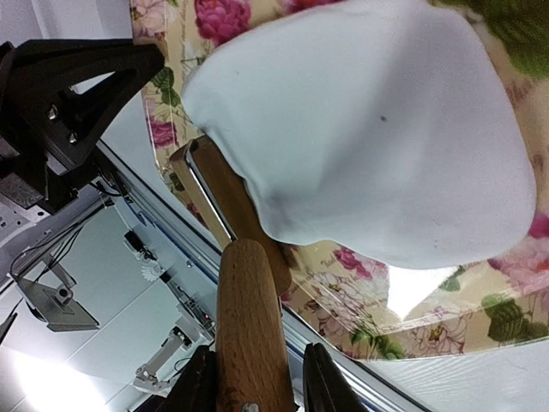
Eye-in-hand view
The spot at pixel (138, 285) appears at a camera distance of 152.6 cm.
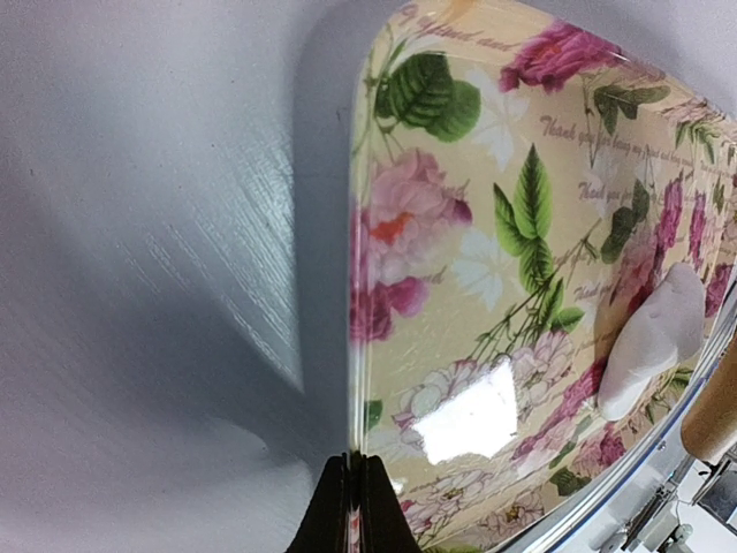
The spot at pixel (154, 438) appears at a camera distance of 7.4 cm.
